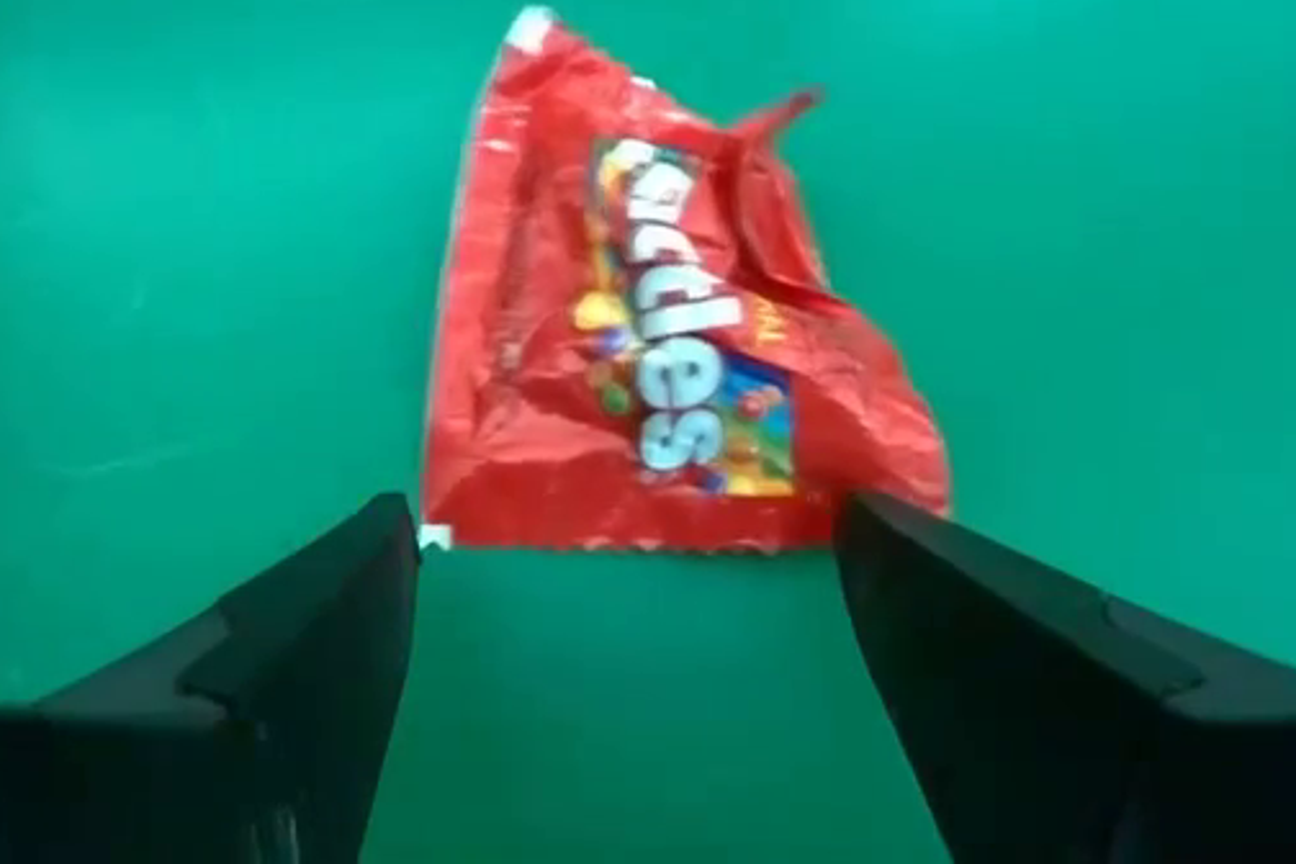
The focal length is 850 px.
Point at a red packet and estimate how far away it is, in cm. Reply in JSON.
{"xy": [672, 397], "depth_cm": 11.5}
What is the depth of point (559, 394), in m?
0.121
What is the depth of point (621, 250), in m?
0.120
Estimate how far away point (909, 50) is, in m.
0.150
